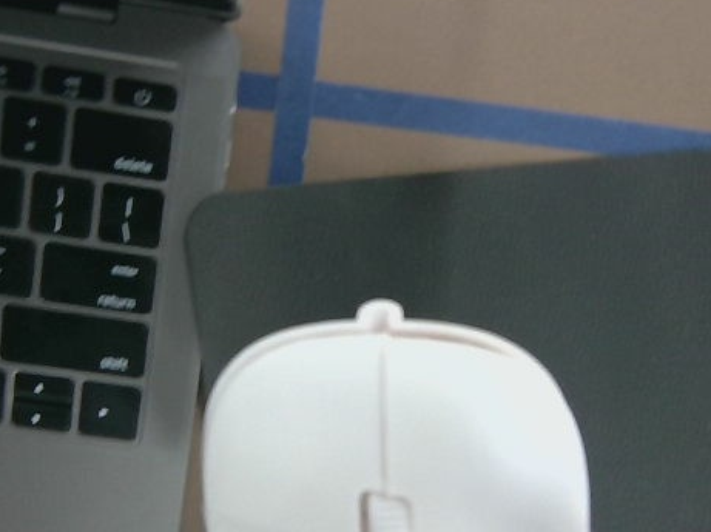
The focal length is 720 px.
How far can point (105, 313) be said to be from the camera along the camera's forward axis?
20.2 centimetres

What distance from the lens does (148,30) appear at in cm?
19.2

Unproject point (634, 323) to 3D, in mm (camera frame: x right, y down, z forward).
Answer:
(82, 17, 211)

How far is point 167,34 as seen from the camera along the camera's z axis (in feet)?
0.631

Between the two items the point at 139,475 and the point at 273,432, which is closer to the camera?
the point at 273,432

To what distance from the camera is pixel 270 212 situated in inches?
7.95

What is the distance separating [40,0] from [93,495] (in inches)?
5.51

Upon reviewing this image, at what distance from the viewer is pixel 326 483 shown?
15.4cm

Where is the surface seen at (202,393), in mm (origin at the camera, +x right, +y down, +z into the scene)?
(-45, 38, 210)

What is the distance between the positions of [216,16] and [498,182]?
0.089m

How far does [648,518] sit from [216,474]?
0.137 metres

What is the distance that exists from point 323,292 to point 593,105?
3.63 inches

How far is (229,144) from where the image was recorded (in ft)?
0.650

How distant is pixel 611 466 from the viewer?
217 millimetres

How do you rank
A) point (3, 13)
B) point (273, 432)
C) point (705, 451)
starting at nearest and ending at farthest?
point (273, 432) < point (3, 13) < point (705, 451)

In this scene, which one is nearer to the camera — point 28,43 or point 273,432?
point 273,432

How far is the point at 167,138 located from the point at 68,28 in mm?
38

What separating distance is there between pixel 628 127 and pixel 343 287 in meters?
0.092

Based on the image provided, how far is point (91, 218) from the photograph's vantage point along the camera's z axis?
7.79 inches

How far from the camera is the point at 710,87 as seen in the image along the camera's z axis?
203 mm

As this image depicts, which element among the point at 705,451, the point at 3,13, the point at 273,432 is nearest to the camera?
the point at 273,432

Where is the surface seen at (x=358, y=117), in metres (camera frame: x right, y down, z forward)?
(0.001, -0.042, 0.202)

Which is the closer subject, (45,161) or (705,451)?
(45,161)
